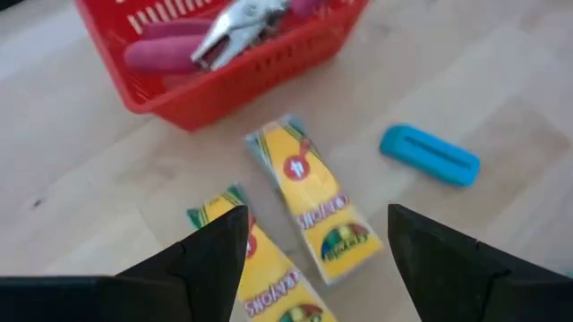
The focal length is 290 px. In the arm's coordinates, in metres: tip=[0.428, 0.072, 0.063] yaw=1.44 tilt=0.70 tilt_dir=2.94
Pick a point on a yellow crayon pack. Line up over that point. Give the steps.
Yellow crayon pack: pixel (341, 238)
Spot straight below the gripper: (304, 230)
Error right in the picture ~ 0.020 m
Error up in the picture ~ -0.003 m
Picture right, in the arm's axes = (cos(yaw), sin(yaw)) = (cos(1.44), sin(1.44)) = (0.130, 0.991)
Picture up, in the arm's axes = (-sin(yaw), cos(yaw)) = (-0.991, 0.130)
Move = error right * picture right + error up * picture up = 0.020 * (0.130, 0.991) + (-0.003) * (-0.991, 0.130) = (0.006, 0.019) m
Goal = tip + move = (0.428, 0.072) + (0.006, 0.019) = (0.434, 0.091) m
Length of the move = sqrt(0.006**2 + 0.019**2) = 0.01992 m
Lined up before moving (within 0.02 m)? 0.01992 < 0.02, so yes
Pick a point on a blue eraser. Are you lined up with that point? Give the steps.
Blue eraser: pixel (440, 159)
Spot straight below the gripper: (304, 230)
Error right in the picture ~ 0.084 m
Error up in the picture ~ 0.042 m
Picture right, in the arm's axes = (cos(yaw), sin(yaw)) = (cos(1.44), sin(1.44)) = (0.130, 0.991)
Picture up, in the arm's axes = (-sin(yaw), cos(yaw)) = (-0.991, 0.130)
Move = error right * picture right + error up * picture up = 0.084 * (0.130, 0.991) + 0.042 * (-0.991, 0.130) = (-0.031, 0.089) m
Goal = tip + move = (0.428, 0.072) + (-0.031, 0.089) = (0.397, 0.161) m
Length of the move = sqrt((-0.031)**2 + 0.089**2) = 0.094 m
Lined up (within 0.02 m)? 0.094 >= 0.02, so no
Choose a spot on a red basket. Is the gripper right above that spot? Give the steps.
Red basket: pixel (192, 103)
Spot straight below the gripper: (304, 230)
Error right in the picture ~ -0.061 m
Error up in the picture ~ 0.067 m
Picture right, in the arm's axes = (cos(yaw), sin(yaw)) = (cos(1.44), sin(1.44)) = (0.130, 0.991)
Picture up, in the arm's axes = (-sin(yaw), cos(yaw)) = (-0.991, 0.130)
Move = error right * picture right + error up * picture up = -0.061 * (0.130, 0.991) + 0.067 * (-0.991, 0.130) = (-0.074, -0.052) m
Goal = tip + move = (0.428, 0.072) + (-0.074, -0.052) = (0.354, 0.020) m
Length of the move = sqrt((-0.074)**2 + (-0.052)**2) = 0.090 m
Lined up (within 0.02 m)? 0.090 >= 0.02, so no
